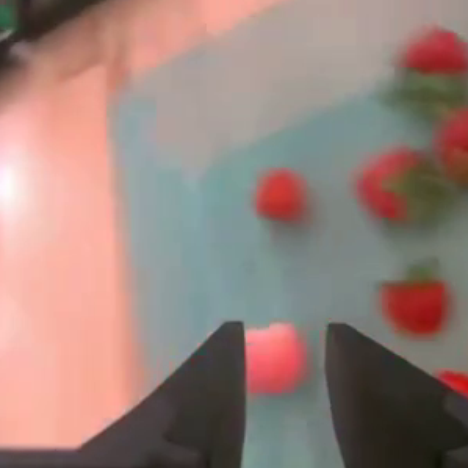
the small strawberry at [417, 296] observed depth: 20.9 centimeters
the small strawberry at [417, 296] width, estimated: 2.7 centimeters
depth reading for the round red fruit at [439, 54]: 23.2 centimeters
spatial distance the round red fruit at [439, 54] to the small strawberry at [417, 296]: 11.4 centimeters
